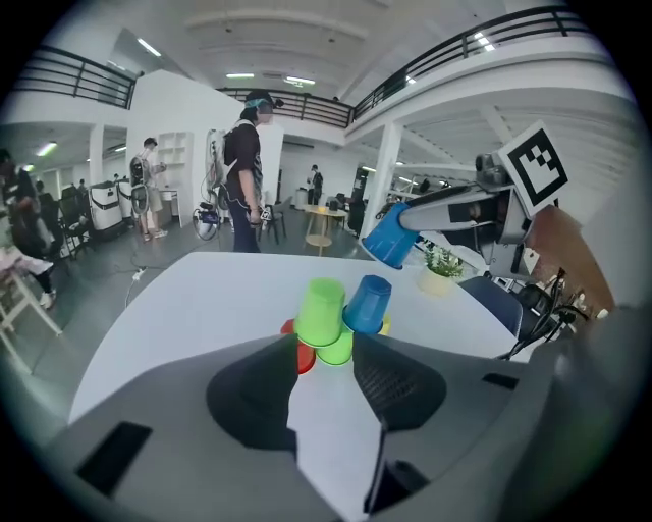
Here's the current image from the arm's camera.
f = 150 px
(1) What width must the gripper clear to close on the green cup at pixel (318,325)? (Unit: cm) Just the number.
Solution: 6
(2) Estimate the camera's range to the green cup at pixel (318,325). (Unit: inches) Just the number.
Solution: 8
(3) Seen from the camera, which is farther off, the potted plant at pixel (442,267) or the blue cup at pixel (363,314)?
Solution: potted plant
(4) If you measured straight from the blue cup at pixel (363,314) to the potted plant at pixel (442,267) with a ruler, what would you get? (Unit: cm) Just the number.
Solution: 49
